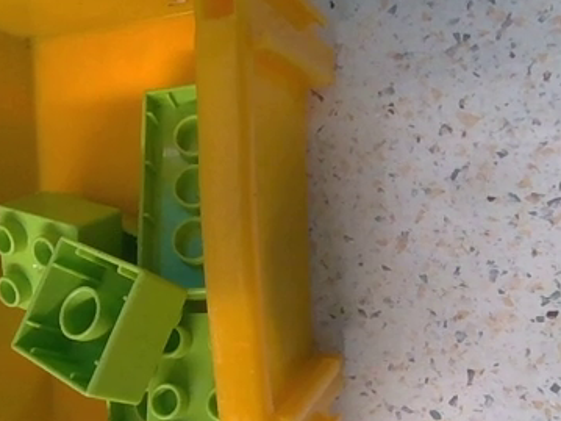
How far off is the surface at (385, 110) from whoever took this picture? 18.2 centimeters.
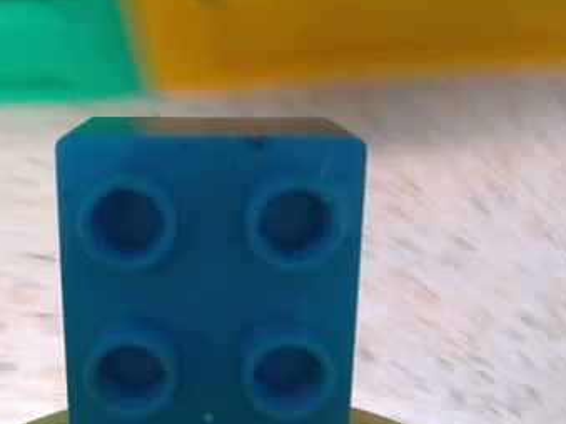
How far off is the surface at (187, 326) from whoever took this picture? 6.9 centimeters.
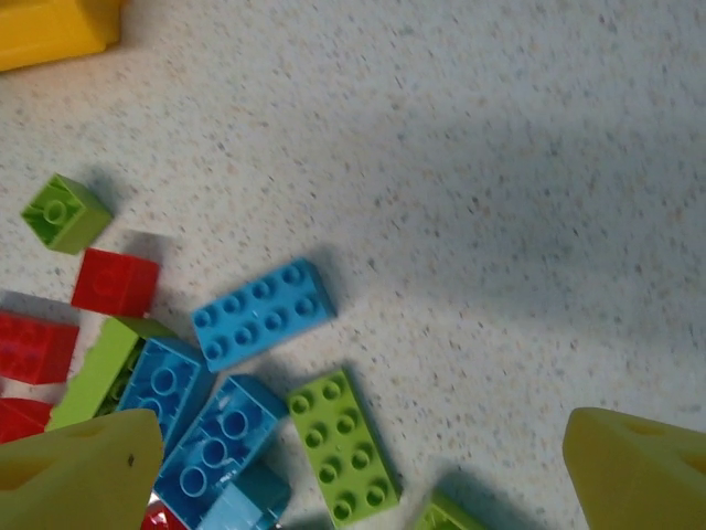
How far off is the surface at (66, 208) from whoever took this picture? 23.5 centimeters.
